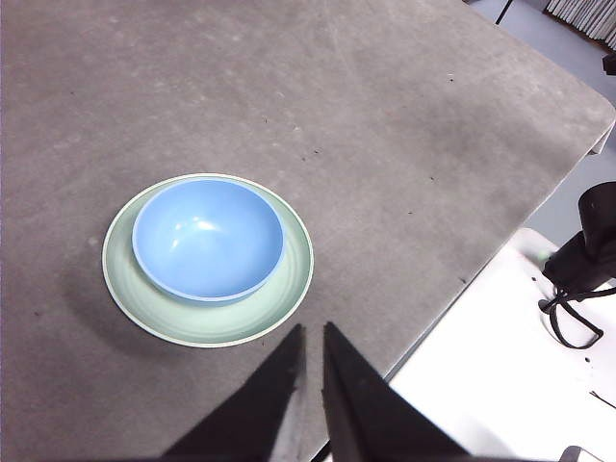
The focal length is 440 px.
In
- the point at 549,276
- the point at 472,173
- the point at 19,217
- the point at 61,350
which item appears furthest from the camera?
the point at 472,173

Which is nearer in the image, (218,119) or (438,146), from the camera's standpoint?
(218,119)

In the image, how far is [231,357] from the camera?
1.316 feet

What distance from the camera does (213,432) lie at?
0.239 feet

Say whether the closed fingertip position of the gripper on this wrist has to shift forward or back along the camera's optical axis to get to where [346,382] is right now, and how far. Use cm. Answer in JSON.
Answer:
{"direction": "back", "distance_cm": 3.5}

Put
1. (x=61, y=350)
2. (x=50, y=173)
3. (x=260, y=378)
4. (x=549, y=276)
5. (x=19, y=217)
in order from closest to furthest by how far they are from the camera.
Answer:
(x=260, y=378) → (x=61, y=350) → (x=19, y=217) → (x=50, y=173) → (x=549, y=276)

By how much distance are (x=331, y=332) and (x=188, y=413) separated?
0.975ft

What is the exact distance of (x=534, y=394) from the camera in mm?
445

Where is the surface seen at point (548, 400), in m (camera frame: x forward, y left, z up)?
(0.444, -0.235, -0.171)

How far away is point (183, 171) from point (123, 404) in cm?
26.1

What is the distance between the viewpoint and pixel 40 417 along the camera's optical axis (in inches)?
13.33

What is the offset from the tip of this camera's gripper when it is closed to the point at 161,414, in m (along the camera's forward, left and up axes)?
(0.236, 0.127, -0.120)

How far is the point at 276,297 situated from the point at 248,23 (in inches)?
19.73

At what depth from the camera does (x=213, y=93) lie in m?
0.599

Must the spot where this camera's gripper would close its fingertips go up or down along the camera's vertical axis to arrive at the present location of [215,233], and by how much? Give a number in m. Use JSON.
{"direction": "up", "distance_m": 0.028}

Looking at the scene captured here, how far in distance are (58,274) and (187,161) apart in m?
0.189

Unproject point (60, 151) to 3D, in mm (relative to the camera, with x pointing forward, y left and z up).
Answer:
(487, 283, 89)

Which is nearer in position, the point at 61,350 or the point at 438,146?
the point at 61,350

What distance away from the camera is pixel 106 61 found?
0.587 metres

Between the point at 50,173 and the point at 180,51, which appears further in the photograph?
the point at 180,51

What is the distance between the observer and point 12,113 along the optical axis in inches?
19.72

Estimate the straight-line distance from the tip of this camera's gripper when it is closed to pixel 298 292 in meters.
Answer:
0.318

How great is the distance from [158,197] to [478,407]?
0.371m

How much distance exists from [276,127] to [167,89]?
0.497 feet

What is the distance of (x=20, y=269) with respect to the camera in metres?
0.401

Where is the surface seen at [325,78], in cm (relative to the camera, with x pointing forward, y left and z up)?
(68.2, -1.6, 23.9)

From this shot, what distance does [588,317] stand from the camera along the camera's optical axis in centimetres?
51.2
